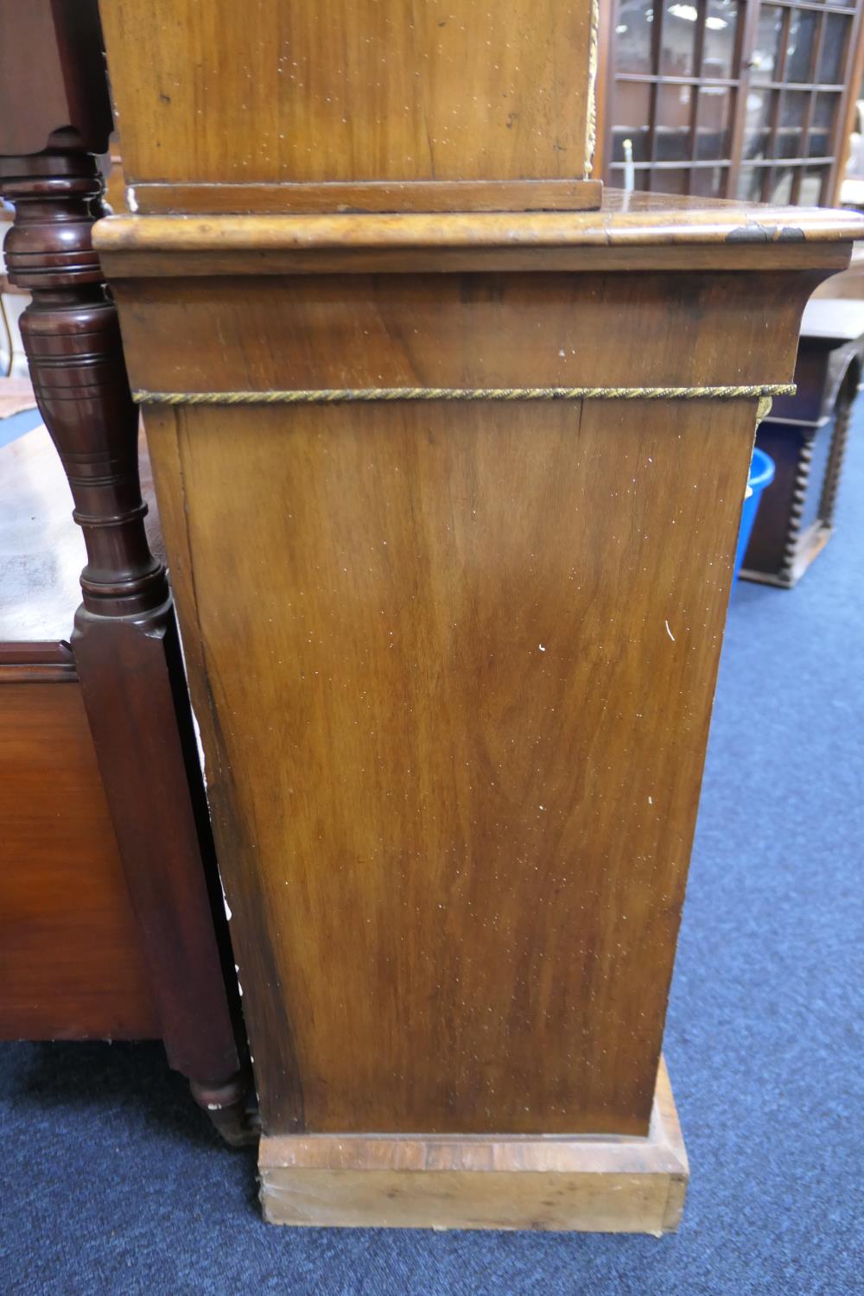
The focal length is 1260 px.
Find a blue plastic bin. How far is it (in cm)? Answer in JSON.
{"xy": [752, 500], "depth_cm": 215.4}
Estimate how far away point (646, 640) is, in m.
0.918
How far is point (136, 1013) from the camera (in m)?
1.159
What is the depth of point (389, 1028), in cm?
108.7
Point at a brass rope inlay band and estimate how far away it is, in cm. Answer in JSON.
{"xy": [454, 393], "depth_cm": 83.3}
